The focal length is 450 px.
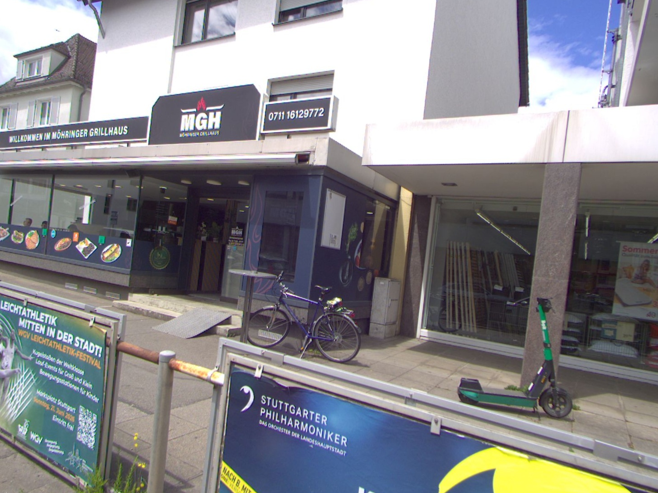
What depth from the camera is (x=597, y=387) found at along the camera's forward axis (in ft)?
21.6

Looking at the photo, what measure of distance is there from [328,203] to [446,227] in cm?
360

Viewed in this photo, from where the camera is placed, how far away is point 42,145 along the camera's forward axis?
11091 mm

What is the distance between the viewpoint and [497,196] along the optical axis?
8.36 metres

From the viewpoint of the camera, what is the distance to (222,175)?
7.83 metres

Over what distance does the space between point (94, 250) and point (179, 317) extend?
3.17 metres

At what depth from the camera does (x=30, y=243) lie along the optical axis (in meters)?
10.9

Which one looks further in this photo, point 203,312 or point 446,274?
point 446,274

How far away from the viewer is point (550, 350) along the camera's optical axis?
493 centimetres

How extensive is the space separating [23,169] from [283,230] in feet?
25.5

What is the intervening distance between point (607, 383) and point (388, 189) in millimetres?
4830

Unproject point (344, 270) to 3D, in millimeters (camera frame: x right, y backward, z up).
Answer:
(254, -7644, -408)

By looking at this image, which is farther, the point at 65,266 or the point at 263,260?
the point at 65,266

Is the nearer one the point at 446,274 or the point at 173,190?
the point at 446,274

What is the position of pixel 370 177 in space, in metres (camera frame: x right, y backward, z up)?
(0.75, -8.17, 1.19)

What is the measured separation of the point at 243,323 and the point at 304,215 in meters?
2.08

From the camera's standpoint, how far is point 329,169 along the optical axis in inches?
275

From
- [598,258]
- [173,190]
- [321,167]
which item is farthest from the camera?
[598,258]

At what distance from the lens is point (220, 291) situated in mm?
11218

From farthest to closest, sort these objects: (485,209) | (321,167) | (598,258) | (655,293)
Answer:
(598,258) → (485,209) → (655,293) → (321,167)

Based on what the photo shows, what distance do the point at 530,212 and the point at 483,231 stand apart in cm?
386

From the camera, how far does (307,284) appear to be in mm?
6803

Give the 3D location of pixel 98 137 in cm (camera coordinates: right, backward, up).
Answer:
(-515, -991, 235)
